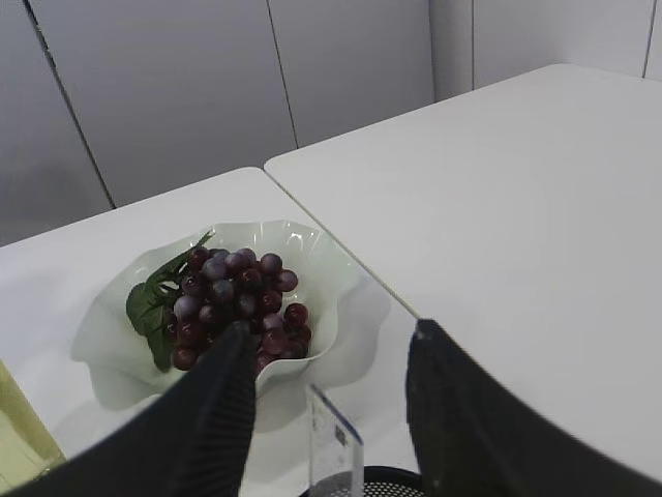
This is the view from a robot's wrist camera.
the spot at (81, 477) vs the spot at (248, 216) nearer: spot at (81, 477)
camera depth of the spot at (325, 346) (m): 0.35
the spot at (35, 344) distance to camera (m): 0.47
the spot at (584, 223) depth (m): 0.50
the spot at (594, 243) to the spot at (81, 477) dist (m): 0.49
